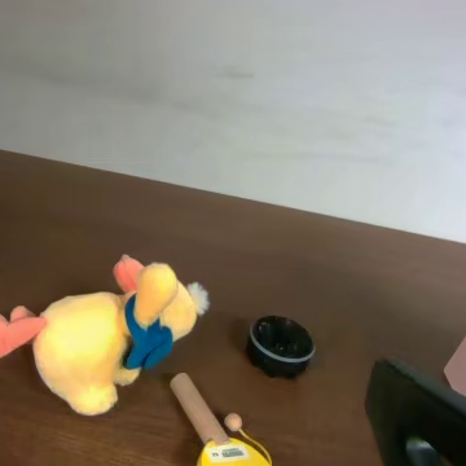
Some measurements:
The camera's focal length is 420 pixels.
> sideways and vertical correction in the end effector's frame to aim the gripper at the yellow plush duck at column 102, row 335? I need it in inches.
left 1.7 in, down 4.0 in
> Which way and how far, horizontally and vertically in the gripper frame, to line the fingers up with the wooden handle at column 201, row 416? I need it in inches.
right 0.8 in, down 6.2 in
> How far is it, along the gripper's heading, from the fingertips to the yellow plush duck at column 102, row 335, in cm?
13.9 cm
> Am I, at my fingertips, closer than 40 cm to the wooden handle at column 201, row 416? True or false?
true
